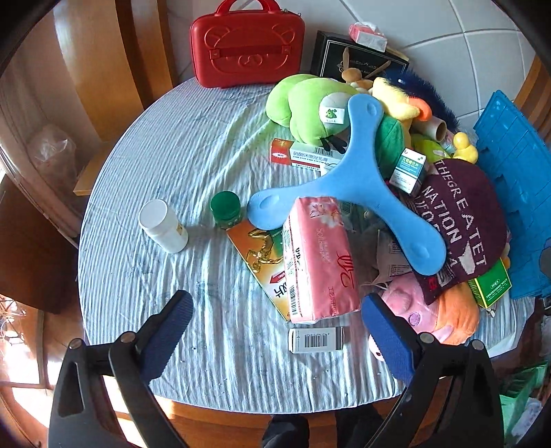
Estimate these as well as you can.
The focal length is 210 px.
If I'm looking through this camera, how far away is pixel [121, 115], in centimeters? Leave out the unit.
56.5
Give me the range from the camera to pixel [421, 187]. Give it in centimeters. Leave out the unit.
24.8
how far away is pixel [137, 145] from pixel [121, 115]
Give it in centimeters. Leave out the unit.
41.5
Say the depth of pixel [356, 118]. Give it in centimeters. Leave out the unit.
24.0
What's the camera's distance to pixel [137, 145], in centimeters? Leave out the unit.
38.6
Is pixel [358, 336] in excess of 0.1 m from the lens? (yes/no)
Yes
